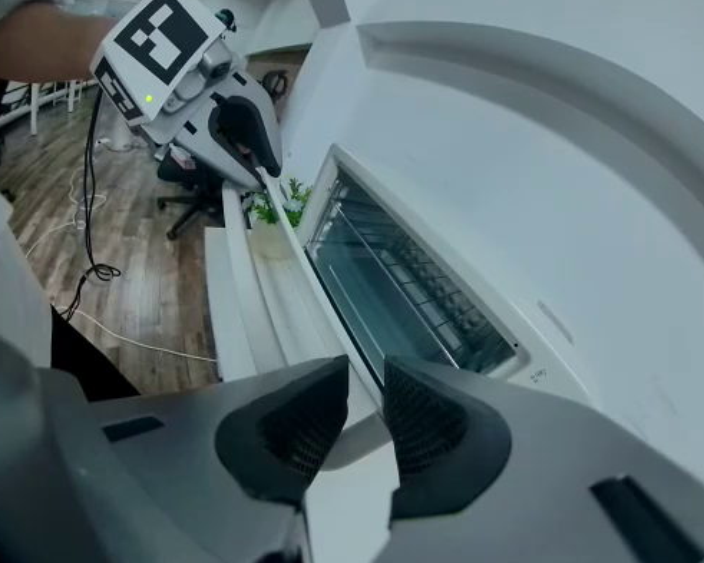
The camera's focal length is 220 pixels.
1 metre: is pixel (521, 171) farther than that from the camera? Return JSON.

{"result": false}

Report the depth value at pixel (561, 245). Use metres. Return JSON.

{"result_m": 0.385}

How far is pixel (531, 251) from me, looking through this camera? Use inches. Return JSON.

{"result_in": 17.5}

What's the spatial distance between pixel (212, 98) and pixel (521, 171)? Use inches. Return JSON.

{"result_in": 25.9}

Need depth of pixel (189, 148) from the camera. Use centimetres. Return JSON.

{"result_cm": 13.8}

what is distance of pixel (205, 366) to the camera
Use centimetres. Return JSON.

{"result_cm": 88.3}

